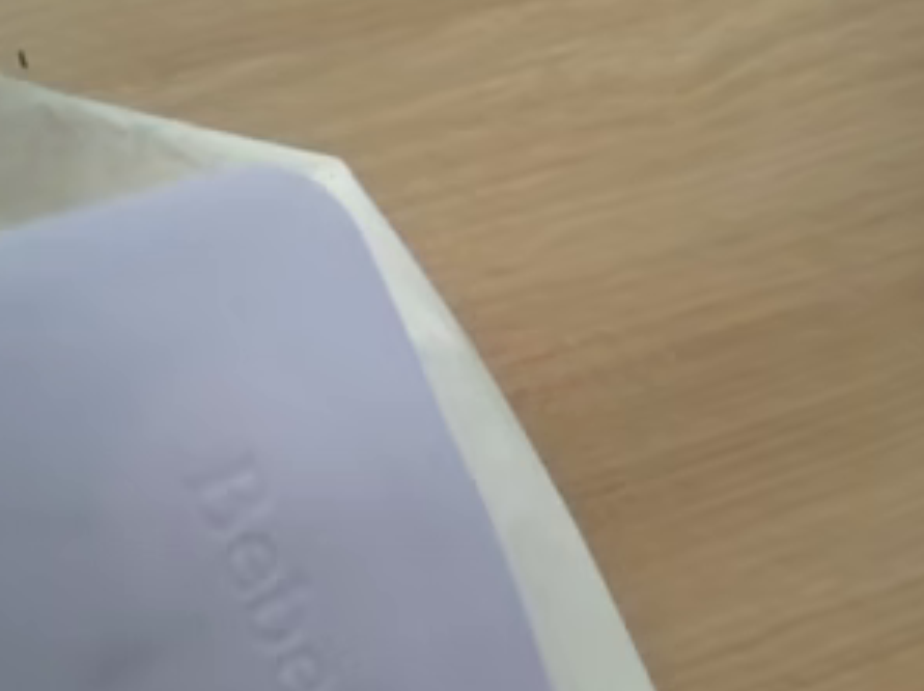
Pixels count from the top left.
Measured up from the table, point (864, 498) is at 0.0 inches.
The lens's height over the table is 8.8 inches.
